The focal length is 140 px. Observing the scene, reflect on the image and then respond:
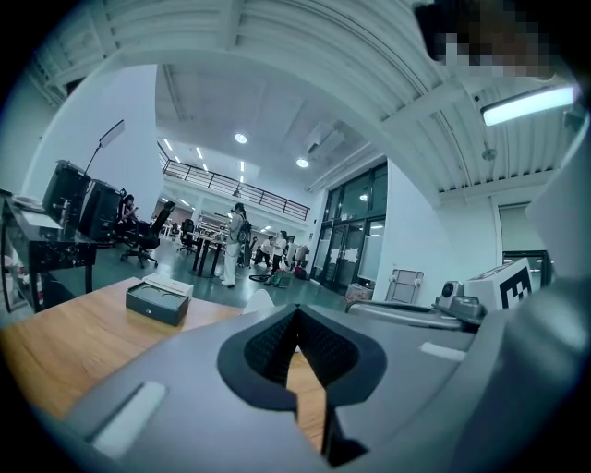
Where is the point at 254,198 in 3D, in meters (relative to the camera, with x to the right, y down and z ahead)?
(-1.821, -1.715, 6.086)

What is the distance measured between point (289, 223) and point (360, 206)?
10.654 ft

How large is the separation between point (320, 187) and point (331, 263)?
3761mm

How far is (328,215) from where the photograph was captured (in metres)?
6.06

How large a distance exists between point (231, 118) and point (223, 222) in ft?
14.28

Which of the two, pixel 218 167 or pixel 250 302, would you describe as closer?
pixel 250 302

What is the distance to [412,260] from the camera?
2.20 meters

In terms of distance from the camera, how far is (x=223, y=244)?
242.0 cm

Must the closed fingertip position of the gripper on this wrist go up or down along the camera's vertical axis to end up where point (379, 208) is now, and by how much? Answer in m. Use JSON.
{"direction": "up", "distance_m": 0.883}

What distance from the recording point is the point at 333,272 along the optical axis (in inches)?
185.37

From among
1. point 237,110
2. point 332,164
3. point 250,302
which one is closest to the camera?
point 250,302

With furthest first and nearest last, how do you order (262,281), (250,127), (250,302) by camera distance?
(250,127), (262,281), (250,302)

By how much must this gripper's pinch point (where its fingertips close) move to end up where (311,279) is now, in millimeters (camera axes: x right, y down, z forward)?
(715, 1787, 5568)

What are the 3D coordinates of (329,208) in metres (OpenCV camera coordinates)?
(1.578, -1.251, 6.154)

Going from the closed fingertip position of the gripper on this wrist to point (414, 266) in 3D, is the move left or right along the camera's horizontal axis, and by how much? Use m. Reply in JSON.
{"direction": "right", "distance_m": 2.260}

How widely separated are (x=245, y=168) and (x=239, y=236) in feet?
17.53

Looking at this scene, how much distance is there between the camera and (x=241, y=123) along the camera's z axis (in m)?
4.30

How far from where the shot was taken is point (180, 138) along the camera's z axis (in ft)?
15.24

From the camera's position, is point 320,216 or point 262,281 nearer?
point 262,281

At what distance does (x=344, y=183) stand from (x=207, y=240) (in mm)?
5491

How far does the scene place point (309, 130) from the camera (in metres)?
4.31

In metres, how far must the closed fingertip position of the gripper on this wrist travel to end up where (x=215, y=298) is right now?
2.09

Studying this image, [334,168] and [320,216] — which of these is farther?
[320,216]

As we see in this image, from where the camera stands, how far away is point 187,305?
51.2 cm

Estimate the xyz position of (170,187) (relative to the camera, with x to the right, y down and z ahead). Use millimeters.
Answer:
(-5426, -2096, 4726)

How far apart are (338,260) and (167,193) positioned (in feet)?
26.06

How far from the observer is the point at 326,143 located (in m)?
4.38
